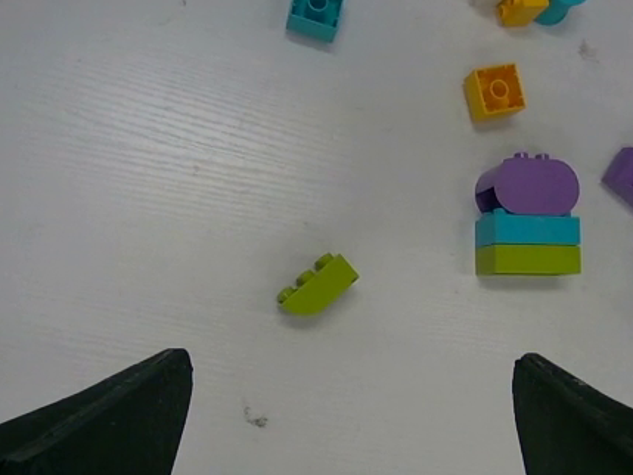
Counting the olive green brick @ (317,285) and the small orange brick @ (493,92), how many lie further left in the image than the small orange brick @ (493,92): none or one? One.
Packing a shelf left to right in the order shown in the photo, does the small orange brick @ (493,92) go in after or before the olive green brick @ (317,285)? After.
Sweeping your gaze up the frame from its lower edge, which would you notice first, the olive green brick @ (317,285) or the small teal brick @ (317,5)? The olive green brick.
